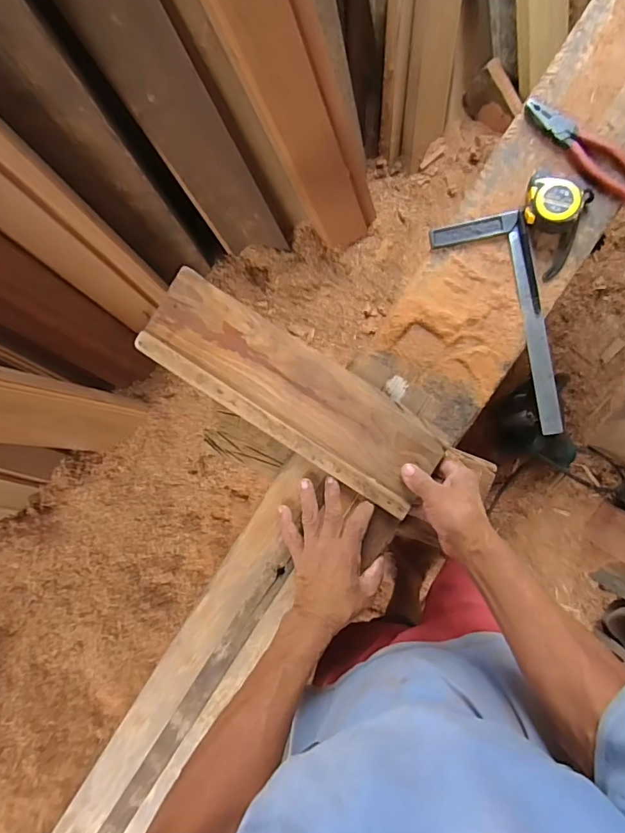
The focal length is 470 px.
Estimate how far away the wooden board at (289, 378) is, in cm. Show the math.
Edges: (163, 296), (434, 469)
True size ≈ 38.9 cm
Apparent size = √((434 - 163)² + (469 - 296)²) = 322 px
Distance from the camera = focal length · true size / apparent size = 470 · 38.9 / 322 = 56.8 cm
